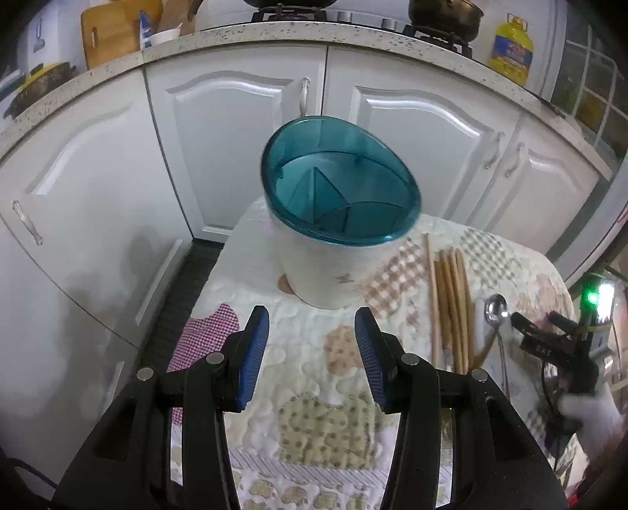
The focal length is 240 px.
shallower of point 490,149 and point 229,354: Point 229,354.
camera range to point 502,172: 17.0 in.
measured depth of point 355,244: 5.5 in.
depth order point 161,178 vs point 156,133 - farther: Point 161,178.
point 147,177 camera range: 20.8 in.
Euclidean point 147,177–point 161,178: 2.6 in.
